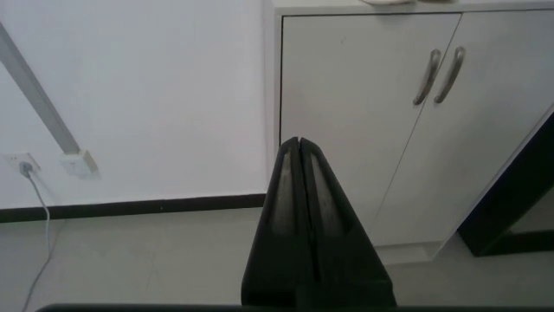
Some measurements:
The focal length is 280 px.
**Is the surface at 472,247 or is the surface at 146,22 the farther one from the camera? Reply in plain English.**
The surface at 472,247, I'd say.

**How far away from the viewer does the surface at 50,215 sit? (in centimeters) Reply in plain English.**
Roughly 103.8 cm from the viewpoint.

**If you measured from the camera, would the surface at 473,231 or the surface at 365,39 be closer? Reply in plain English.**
That's the surface at 365,39.

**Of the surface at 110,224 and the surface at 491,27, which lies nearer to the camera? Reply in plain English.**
The surface at 491,27.

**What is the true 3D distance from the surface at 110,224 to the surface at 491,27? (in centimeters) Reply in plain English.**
Roughly 120.5 cm.

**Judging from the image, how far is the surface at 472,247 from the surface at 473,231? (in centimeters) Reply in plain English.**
The distance is about 6.4 cm.

